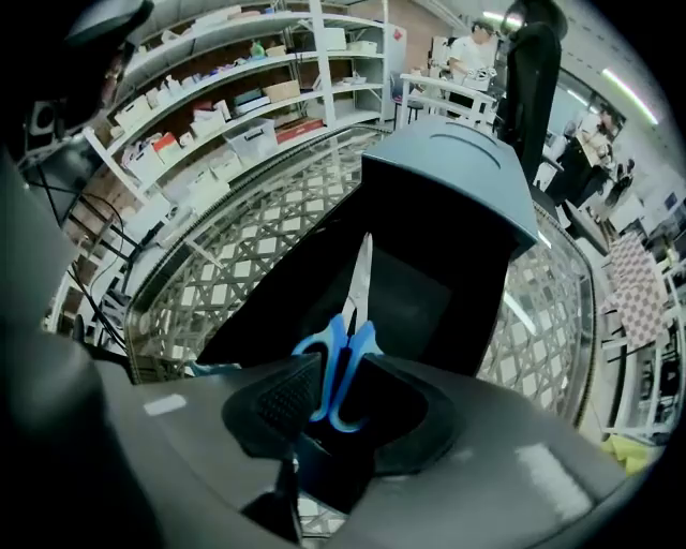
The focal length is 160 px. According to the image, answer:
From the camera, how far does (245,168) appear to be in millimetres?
1179

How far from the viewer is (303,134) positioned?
1.372 metres

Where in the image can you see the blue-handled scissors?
(342, 366)

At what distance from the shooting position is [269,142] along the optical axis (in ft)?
3.661

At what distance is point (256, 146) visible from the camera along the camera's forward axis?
1.079 m

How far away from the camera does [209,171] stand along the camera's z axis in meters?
1.021

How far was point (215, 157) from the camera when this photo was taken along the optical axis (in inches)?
46.95

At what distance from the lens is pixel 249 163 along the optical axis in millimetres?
1173

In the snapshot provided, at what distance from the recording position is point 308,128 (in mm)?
1354
